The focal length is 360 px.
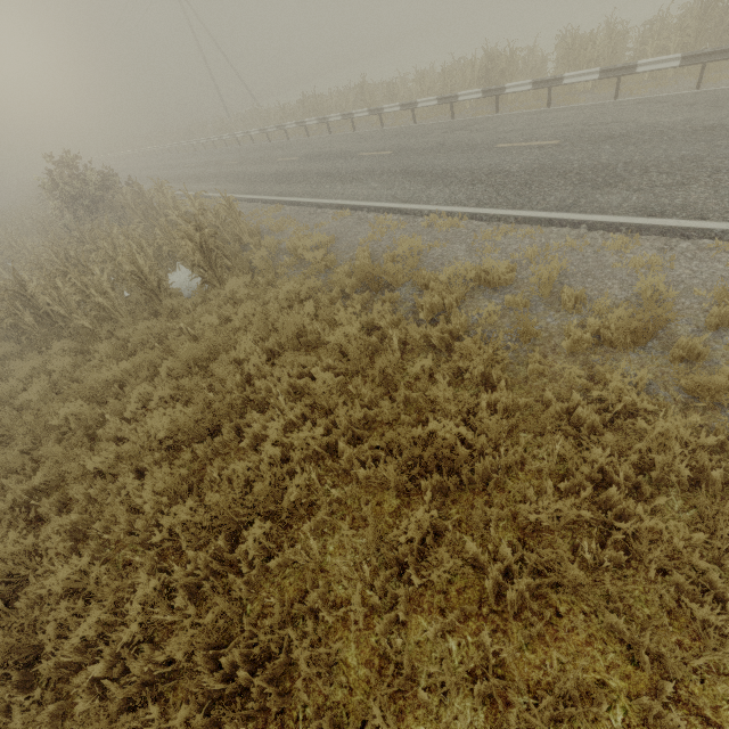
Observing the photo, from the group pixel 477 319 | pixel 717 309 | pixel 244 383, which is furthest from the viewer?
pixel 244 383

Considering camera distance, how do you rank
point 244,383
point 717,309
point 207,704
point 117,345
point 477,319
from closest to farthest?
point 207,704 → point 717,309 → point 477,319 → point 244,383 → point 117,345

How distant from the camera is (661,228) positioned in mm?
6082

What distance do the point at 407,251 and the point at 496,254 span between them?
1726 millimetres

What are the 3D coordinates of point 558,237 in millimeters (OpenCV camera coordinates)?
(3676, -2404, 6898)

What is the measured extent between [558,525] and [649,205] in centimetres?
622

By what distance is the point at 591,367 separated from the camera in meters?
4.70

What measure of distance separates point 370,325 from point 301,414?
222 centimetres

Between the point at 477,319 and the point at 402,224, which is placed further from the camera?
the point at 402,224

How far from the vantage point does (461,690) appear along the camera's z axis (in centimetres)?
298

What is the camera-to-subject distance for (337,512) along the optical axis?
172 inches

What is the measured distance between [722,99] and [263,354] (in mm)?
12336

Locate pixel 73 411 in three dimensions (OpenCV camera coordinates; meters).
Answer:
(-5.31, 0.86, 6.65)

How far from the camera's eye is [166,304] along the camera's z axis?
8.70 meters

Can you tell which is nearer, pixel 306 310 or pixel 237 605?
pixel 237 605

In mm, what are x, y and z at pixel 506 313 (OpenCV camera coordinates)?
(2261, -808, 5812)

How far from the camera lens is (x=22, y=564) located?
15.7 feet

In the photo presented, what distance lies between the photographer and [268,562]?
420 cm

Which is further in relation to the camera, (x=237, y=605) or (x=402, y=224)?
(x=402, y=224)

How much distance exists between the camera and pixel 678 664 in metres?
2.73

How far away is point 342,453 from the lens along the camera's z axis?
4746 millimetres

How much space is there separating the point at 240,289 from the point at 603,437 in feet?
24.9
